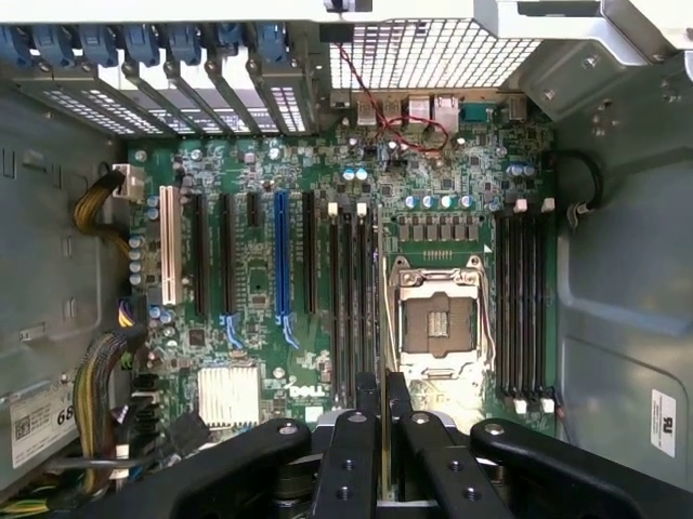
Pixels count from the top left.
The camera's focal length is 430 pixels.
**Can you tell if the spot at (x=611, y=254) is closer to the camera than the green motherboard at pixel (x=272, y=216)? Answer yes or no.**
yes

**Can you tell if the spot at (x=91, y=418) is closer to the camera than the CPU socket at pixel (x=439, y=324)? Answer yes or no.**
yes

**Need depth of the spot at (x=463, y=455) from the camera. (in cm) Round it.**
approximately 9cm

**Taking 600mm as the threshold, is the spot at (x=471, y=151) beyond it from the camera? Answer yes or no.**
no

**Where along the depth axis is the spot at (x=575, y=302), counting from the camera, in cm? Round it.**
approximately 30cm

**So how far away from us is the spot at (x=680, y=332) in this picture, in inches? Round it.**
approximately 8in

